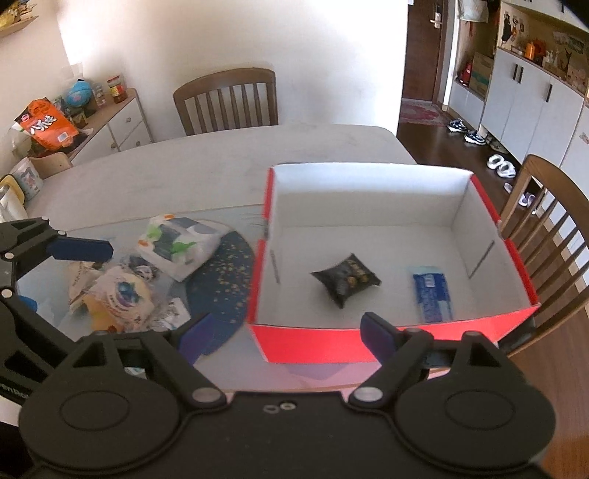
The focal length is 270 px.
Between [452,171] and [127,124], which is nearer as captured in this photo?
[452,171]

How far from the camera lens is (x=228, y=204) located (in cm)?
45.4

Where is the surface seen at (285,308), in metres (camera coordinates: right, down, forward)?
(-0.004, 0.069, 0.323)

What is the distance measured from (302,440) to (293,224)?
36.3cm

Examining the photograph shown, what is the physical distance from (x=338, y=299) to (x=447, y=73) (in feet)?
10.181

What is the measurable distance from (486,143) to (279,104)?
209.2cm

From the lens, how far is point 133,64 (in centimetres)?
91.6

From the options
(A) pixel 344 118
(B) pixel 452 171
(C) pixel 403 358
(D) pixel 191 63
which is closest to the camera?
(C) pixel 403 358

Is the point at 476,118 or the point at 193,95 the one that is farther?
the point at 476,118

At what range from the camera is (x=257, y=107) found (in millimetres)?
1135

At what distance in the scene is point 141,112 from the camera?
110.7cm

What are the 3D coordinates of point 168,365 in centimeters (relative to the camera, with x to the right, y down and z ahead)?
(-3.3, 3.2, 6.6)

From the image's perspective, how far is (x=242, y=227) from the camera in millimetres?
418

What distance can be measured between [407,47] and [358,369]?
3.086 metres

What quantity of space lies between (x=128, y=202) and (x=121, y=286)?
27.8 centimetres

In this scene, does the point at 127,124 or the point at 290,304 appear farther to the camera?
the point at 127,124

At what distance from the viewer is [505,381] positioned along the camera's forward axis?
0.049 m

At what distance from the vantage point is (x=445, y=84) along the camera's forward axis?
7.159 ft

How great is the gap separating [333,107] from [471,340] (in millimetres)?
1329

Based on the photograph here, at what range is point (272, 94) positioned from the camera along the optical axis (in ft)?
3.496

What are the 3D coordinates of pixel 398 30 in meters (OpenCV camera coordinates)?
(0.485, -0.974, 0.843)

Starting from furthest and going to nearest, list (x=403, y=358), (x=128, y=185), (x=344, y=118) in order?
(x=344, y=118) → (x=128, y=185) → (x=403, y=358)

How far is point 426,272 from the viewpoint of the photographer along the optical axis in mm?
329
